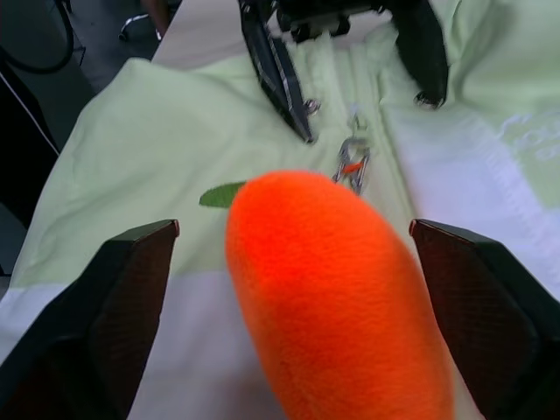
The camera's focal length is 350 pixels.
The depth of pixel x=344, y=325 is 8 cm.
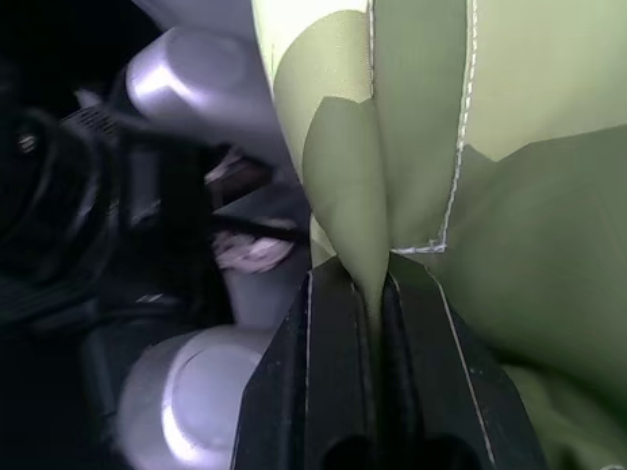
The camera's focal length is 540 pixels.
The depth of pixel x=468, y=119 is 9 cm.
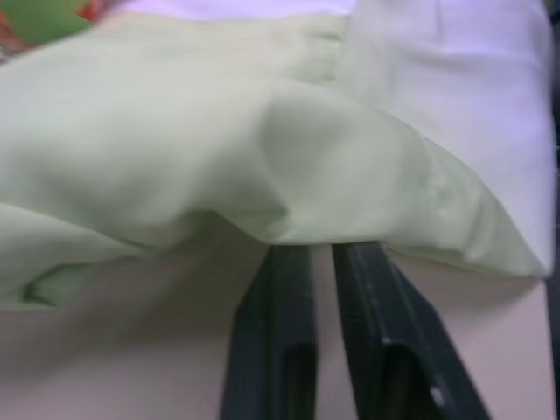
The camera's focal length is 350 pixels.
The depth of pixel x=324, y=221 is 7 cm.
